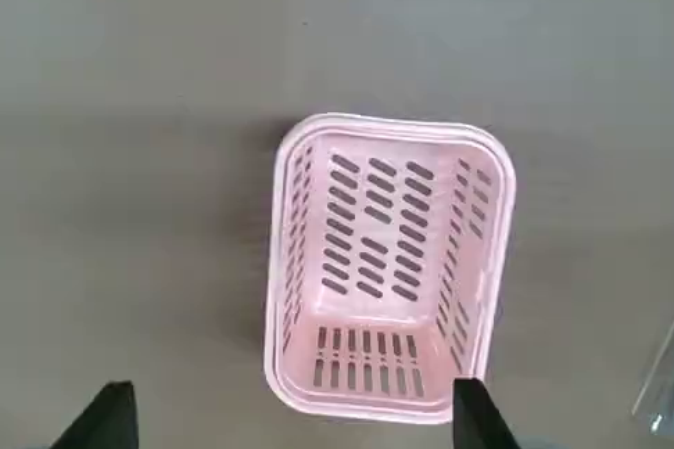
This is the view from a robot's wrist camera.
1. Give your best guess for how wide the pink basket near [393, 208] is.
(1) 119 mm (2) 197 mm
(2)
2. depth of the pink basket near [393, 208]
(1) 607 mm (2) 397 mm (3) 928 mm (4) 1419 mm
(1)
